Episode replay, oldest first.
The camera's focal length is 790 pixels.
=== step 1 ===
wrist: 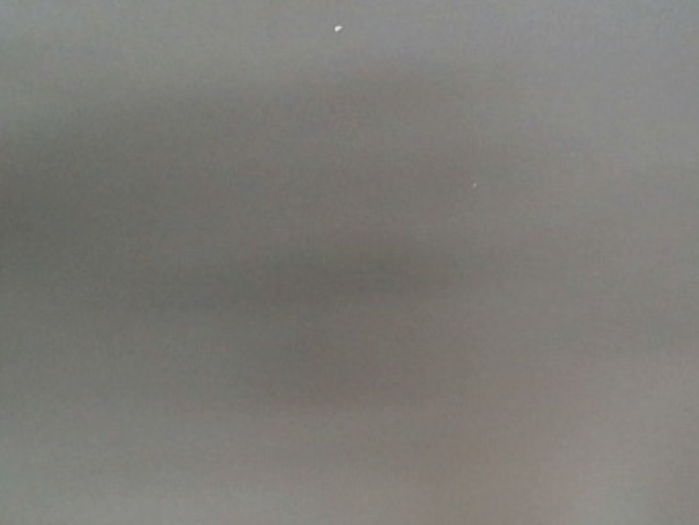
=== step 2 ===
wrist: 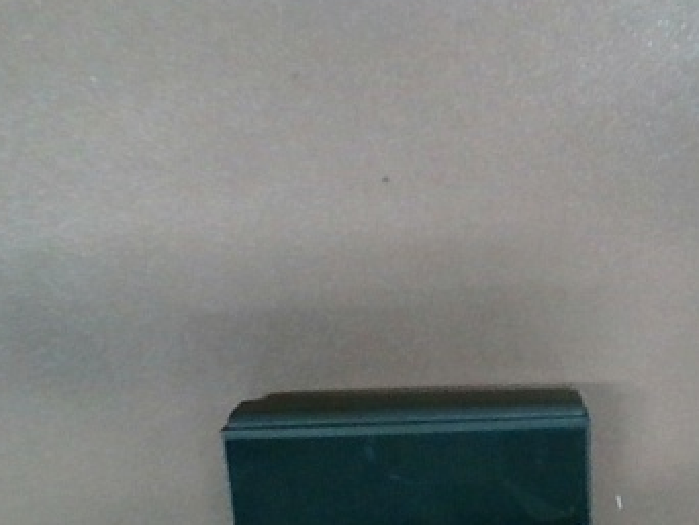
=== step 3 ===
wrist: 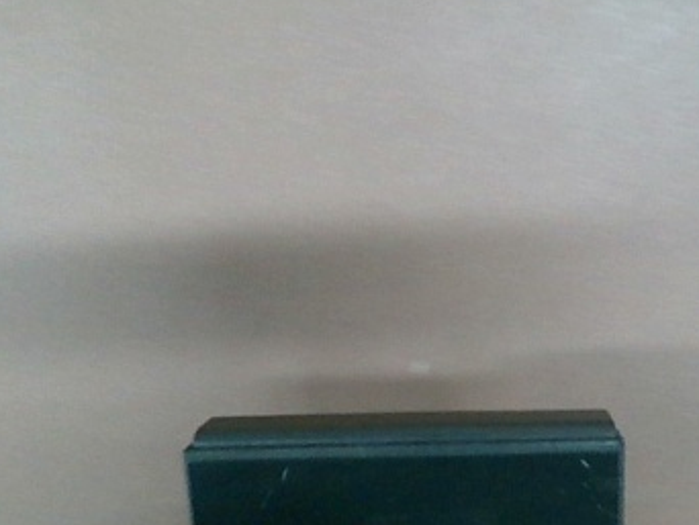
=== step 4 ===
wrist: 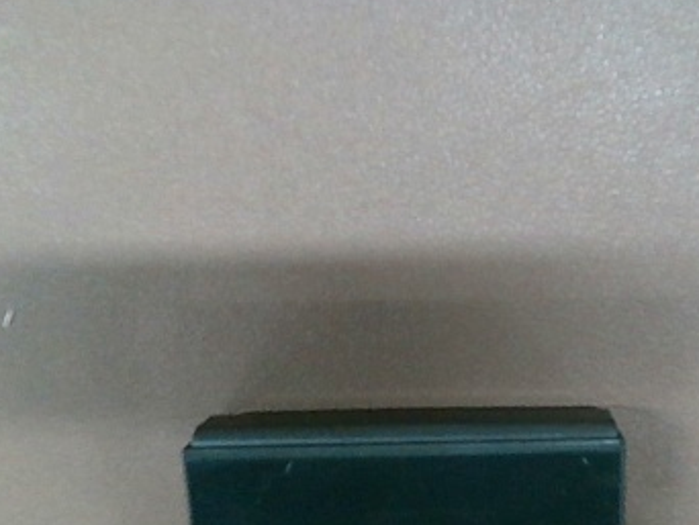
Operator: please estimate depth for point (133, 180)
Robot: 14.3 cm
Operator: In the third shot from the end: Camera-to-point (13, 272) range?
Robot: 17.7 cm
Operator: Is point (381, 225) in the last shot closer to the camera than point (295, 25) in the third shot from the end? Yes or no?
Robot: yes
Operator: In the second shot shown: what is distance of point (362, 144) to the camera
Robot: 16.0 cm
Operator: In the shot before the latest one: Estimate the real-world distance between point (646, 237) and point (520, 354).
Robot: 4.3 cm
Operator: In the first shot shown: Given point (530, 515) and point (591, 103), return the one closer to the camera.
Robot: point (591, 103)
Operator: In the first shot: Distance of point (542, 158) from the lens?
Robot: 54.2 cm
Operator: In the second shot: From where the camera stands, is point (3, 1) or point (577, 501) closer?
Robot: point (577, 501)
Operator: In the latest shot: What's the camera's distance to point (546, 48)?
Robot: 13.0 cm
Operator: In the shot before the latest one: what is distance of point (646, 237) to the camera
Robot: 19.0 cm
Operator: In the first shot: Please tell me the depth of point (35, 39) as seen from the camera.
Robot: 57.8 cm
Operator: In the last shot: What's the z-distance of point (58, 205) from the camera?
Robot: 14.6 cm
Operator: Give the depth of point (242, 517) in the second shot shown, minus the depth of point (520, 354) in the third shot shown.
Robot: -4.4 cm
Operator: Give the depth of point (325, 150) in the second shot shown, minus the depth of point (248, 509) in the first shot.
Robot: -52.9 cm
